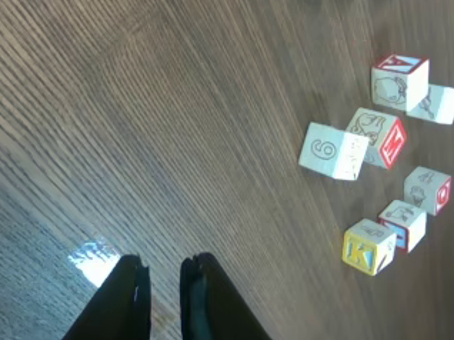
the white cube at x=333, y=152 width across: 4 cm
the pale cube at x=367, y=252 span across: 4 cm
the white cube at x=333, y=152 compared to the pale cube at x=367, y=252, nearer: The white cube
